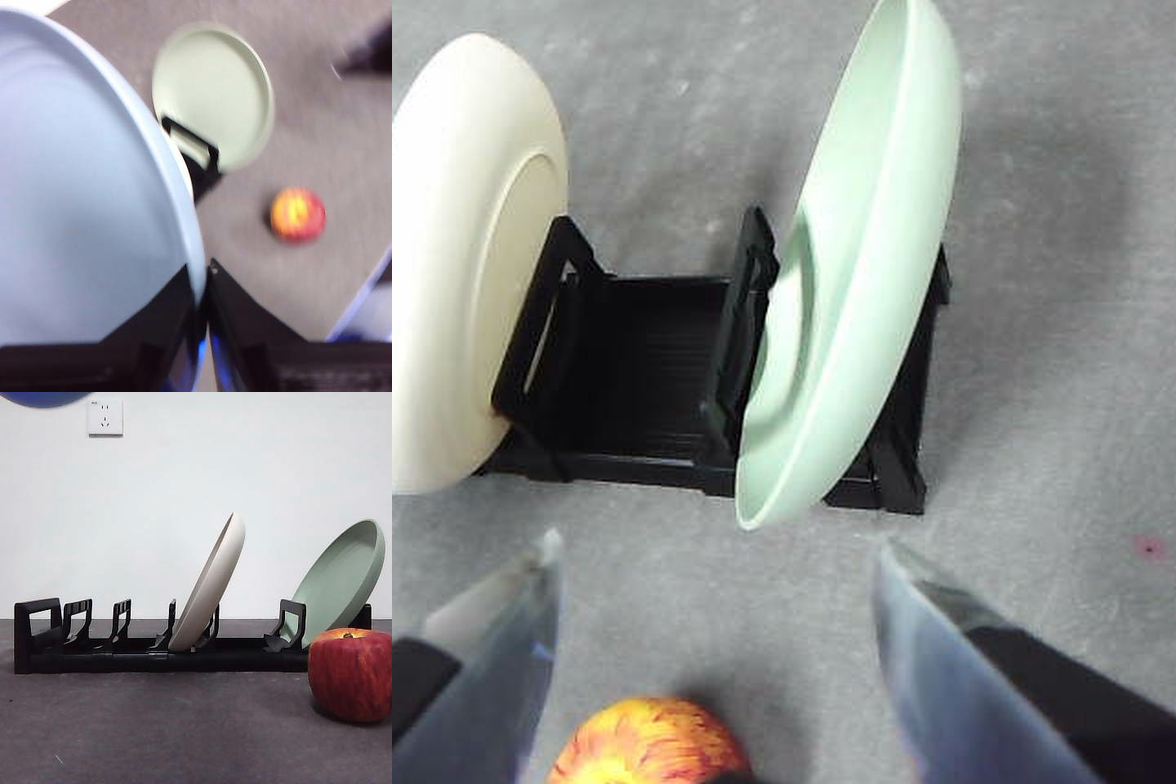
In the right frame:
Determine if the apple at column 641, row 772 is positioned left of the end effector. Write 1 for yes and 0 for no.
1
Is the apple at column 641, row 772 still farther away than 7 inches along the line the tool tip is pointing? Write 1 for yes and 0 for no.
0
